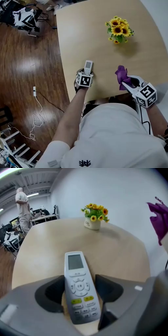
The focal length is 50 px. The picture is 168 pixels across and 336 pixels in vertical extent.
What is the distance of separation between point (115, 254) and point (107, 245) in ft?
0.15

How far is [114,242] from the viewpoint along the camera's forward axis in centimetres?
21.9

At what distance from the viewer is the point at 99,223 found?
0.32 m

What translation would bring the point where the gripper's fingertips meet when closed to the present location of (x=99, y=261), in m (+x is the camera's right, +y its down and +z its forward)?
(0.050, -0.025, 0.023)

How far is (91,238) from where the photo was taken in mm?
221

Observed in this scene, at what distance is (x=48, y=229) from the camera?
279 mm

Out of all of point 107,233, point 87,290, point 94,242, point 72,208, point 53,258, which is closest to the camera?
point 87,290

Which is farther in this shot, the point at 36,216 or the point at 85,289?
the point at 36,216

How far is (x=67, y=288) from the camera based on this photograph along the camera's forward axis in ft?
0.22

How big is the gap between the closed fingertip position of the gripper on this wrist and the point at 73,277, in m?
0.03

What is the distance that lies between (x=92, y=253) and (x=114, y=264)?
0.07m

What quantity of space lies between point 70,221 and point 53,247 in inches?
17.62

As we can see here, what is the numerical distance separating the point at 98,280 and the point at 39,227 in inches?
23.17

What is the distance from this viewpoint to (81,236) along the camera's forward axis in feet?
0.73

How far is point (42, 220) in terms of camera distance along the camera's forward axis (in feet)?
4.78

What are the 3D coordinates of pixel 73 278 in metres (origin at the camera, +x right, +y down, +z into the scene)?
(-0.018, 0.046, 0.079)

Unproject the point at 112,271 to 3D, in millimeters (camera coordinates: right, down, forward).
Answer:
(75, 49, 116)

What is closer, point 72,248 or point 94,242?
point 72,248

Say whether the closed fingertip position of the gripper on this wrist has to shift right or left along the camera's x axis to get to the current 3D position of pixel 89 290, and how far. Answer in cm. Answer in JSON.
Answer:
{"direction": "right", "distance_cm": 1.9}

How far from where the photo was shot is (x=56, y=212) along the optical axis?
6.689 ft

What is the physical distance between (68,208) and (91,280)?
193.8 centimetres

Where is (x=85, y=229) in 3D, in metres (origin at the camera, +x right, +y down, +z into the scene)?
(0.010, -0.146, 0.301)

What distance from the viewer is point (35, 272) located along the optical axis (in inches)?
3.29

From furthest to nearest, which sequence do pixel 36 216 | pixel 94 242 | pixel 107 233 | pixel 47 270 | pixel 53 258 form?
pixel 36 216 → pixel 107 233 → pixel 94 242 → pixel 53 258 → pixel 47 270

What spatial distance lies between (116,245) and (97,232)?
13.6 centimetres

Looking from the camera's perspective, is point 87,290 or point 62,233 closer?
point 87,290

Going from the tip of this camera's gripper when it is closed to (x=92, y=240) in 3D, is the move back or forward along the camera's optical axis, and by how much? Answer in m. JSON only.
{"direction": "forward", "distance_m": 0.097}
